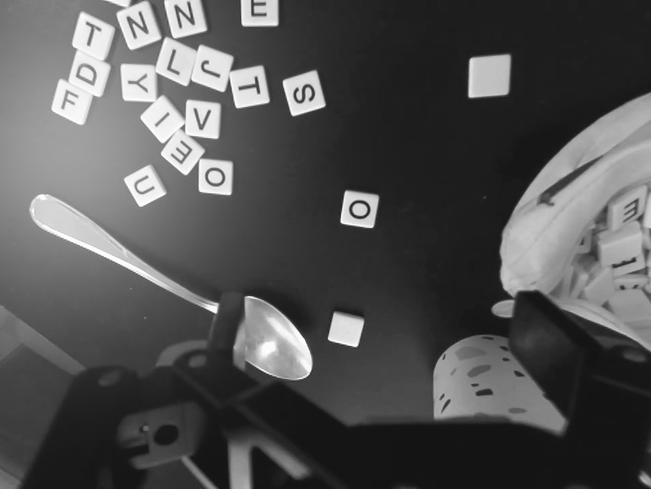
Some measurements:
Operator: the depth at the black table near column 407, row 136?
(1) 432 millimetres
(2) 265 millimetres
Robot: (2) 265 millimetres
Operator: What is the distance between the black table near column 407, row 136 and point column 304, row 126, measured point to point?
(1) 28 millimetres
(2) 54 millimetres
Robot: (2) 54 millimetres
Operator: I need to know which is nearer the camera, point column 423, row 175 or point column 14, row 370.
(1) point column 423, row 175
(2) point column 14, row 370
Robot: (1) point column 423, row 175
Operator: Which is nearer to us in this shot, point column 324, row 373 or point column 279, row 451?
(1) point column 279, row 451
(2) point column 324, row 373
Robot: (1) point column 279, row 451
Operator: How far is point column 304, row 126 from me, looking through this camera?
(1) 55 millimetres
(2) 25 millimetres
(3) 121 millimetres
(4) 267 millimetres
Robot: (4) 267 millimetres
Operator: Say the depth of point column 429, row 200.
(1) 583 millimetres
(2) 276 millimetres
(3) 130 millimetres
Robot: (2) 276 millimetres
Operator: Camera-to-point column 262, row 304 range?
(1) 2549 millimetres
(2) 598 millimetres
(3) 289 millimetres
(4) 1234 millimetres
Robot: (3) 289 millimetres
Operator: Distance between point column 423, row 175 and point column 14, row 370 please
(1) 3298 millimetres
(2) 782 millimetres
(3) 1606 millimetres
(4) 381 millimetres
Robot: (2) 782 millimetres
